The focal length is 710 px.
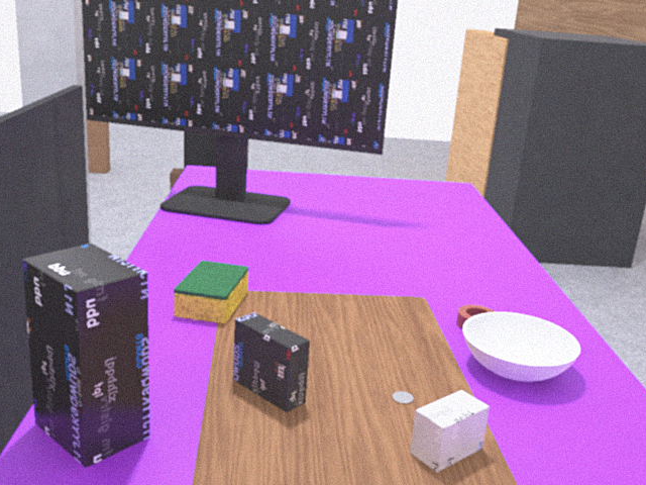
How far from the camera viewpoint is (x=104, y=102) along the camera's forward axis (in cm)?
135.2

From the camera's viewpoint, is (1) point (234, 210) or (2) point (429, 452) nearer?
(2) point (429, 452)

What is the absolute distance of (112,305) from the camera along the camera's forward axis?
59.3 centimetres

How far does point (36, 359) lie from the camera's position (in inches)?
25.28

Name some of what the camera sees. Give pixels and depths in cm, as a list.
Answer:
- sponge (211, 292): 89.2 cm
- bowl (520, 346): 88.2 cm
- box (271, 361): 72.1 cm

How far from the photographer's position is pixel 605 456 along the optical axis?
2.271ft

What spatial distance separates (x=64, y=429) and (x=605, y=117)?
2.574 metres

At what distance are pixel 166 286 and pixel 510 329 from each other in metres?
0.472

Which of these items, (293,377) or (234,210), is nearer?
(293,377)

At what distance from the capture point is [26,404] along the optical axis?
135.4 centimetres

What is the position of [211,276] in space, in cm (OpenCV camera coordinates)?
(-14.8, 4.5, 94.0)

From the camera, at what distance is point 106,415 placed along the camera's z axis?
0.621m

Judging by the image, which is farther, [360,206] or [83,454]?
[360,206]

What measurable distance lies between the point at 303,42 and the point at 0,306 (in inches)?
27.07

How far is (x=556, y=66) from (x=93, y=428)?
2.466 meters

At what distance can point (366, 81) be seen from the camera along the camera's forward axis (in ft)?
4.043

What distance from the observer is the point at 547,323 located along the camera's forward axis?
2.877 feet

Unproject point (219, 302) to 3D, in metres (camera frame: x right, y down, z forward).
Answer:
(-0.130, 0.075, 0.888)
